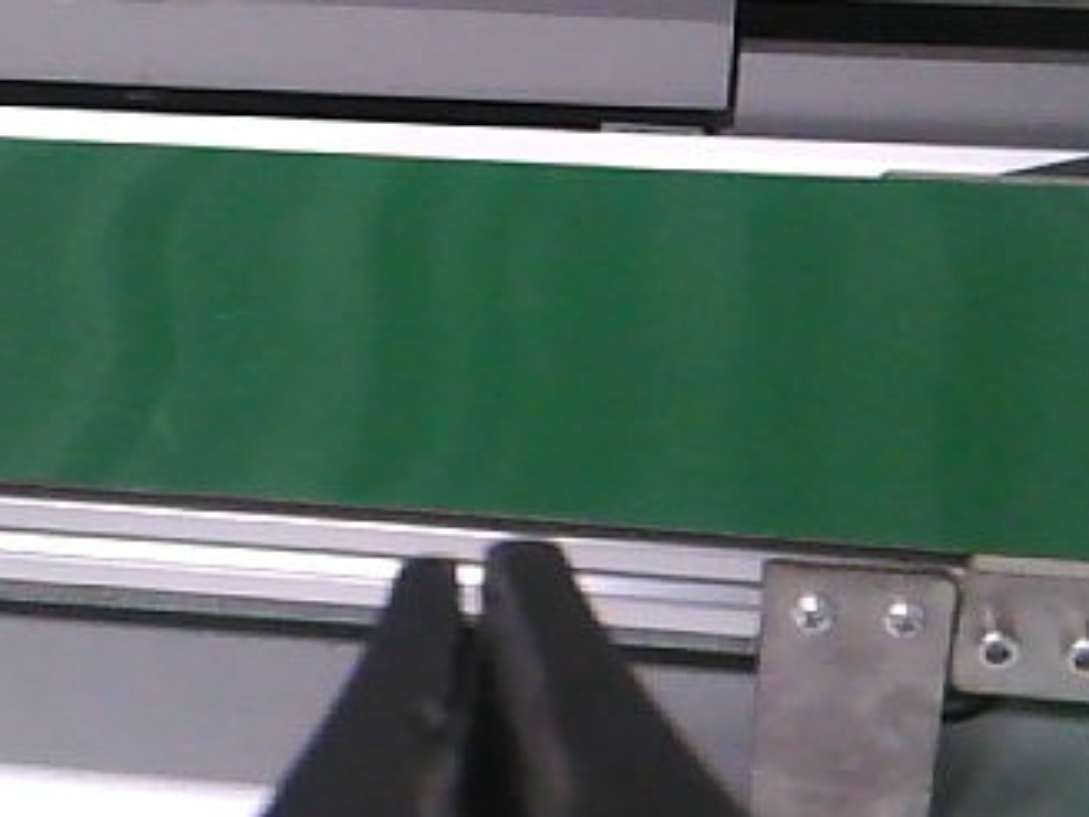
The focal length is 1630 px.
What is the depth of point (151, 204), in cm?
41.5
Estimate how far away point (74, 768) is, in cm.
34.4
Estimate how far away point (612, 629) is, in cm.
30.7
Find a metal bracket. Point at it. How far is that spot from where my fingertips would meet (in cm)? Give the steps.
Where the fingertips would meet: pixel (506, 676), depth: about 11.7 cm
Metal bracket: pixel (854, 649), depth: about 29.7 cm
Ahead = object depth - fingertip depth = 29.7 - 11.7 = 18.0 cm
Right of the fingertips: about 6.8 cm
Down from the fingertips: about 4.4 cm
Straight-line distance = sqrt(ahead^2 + right^2 + down^2) = sqrt(18.0^2 + 6.8^2 + 4.4^2) = 19.7 cm
